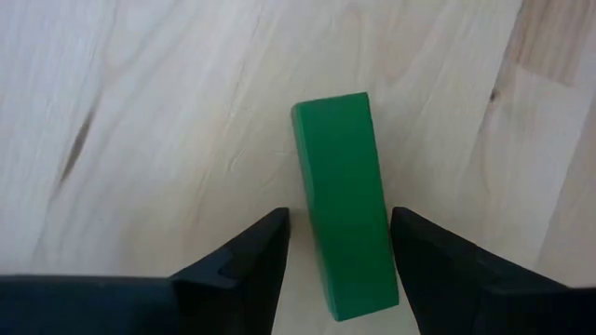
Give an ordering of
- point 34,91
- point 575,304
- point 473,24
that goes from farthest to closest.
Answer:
point 473,24 → point 34,91 → point 575,304

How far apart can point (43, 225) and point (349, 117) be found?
0.104 m

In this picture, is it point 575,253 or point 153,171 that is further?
point 575,253

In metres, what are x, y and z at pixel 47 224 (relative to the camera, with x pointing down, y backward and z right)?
(0.017, -0.096, -0.081)

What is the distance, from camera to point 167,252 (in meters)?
0.103

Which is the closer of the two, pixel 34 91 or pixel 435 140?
pixel 34 91

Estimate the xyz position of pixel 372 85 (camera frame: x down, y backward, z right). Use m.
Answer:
(-0.031, -0.109, 0.026)

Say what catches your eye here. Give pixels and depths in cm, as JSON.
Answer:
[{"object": "green bar", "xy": [344, 205], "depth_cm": 9.6}]

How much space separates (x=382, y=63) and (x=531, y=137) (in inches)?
2.79

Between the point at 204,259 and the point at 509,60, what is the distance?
0.433ft

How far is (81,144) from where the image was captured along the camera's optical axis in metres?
0.096

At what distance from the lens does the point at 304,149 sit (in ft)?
0.310

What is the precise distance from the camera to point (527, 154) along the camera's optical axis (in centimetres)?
12.3

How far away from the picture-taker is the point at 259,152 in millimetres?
105

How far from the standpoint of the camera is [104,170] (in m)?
0.097

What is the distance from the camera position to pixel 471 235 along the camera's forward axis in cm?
12.2

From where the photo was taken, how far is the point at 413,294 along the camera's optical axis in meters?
0.084
